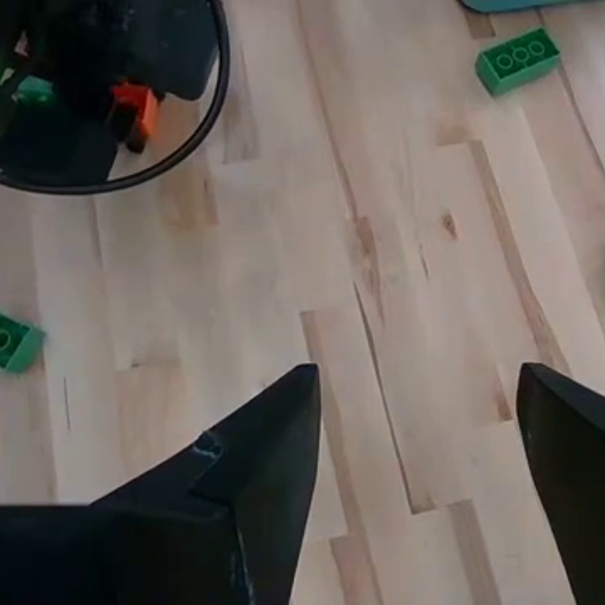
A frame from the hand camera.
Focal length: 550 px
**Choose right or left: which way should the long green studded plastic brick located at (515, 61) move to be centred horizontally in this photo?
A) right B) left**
B

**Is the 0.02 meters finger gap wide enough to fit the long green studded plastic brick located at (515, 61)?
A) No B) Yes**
A

